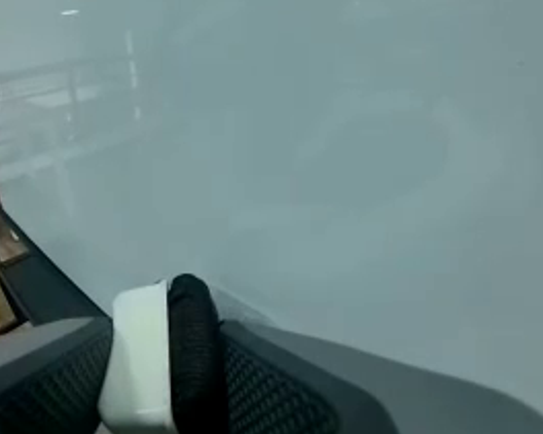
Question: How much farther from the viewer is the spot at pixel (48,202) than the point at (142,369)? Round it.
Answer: 5 in.

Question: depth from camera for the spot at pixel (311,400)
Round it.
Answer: 3 in.

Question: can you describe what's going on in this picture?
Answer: a gripper with dark textured fingers is at the bottom of the frame, holding a white and black object in front of a smooth, pale grey-blue surface. the surface is shiny enough to show faint reflections at the upper left. a bit of something brown with a dark edge shows at the far left.

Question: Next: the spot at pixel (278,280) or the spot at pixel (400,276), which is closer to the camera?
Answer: The spot at pixel (400,276).

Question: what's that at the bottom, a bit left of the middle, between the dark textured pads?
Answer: a small block-like thing, white on one side and black on the other, maybe a board eraser

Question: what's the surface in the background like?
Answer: it's a smooth, glossy, pale grey-blue surface, maybe a whiteboard.

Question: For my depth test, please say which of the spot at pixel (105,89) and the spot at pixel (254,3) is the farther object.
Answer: The spot at pixel (105,89).

